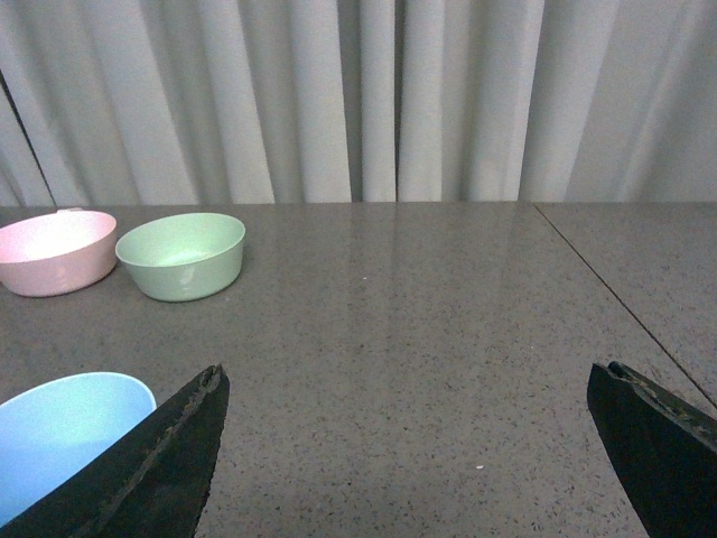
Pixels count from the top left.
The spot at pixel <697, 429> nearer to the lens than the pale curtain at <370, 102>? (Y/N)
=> Y
